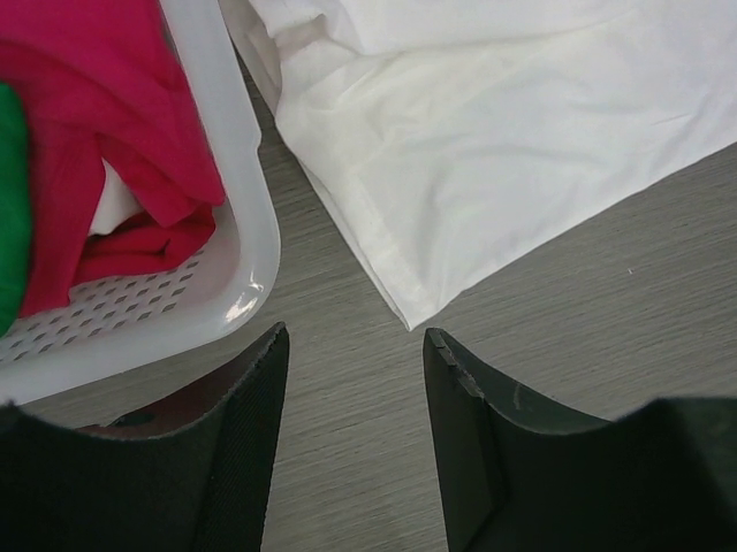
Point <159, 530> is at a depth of 2.3 inches.
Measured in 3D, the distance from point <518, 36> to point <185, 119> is 6.4 inches.
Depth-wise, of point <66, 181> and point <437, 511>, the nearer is point <66, 181>.
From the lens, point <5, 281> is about 7.4 inches away.
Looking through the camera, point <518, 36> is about 8.7 inches away.
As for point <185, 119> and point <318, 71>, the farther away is point <318, 71>.
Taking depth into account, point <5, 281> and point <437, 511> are 11.1 inches apart.
